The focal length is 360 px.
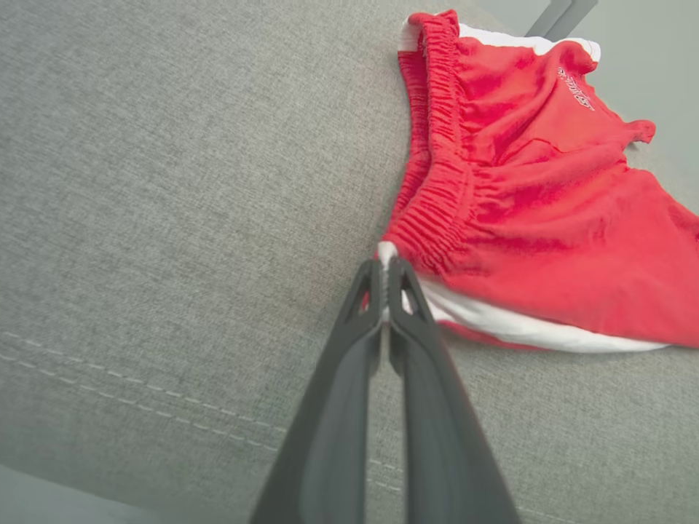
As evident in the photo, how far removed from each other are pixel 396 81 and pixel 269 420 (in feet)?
0.639

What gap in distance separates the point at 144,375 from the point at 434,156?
0.153 meters

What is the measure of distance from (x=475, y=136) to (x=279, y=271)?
0.136 m

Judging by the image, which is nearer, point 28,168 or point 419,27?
point 28,168

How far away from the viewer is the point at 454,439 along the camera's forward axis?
0.192 feet

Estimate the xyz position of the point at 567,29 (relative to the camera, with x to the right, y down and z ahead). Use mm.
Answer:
(416, -446, 621)

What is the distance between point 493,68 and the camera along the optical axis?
8.60 inches

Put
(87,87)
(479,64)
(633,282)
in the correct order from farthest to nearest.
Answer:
(479,64) → (633,282) → (87,87)

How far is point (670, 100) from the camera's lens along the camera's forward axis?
0.660 metres

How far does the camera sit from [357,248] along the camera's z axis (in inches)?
6.18

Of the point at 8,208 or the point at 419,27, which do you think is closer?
the point at 8,208

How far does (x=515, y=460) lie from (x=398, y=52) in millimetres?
237

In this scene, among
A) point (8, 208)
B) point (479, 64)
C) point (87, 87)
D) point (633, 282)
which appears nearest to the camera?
point (8, 208)

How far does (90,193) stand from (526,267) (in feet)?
0.623

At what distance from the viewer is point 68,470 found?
0.122 m

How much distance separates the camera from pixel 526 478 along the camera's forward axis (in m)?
0.152

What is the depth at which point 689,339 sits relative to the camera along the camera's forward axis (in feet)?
0.663

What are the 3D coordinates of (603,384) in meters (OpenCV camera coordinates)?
(0.135, 0.065, 0.178)

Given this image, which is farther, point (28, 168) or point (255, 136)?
point (255, 136)

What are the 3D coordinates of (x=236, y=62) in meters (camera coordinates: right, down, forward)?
(-0.055, -0.097, 0.172)

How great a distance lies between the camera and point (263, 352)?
134 millimetres

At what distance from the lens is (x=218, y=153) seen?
0.495 ft

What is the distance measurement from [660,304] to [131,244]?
0.891 feet
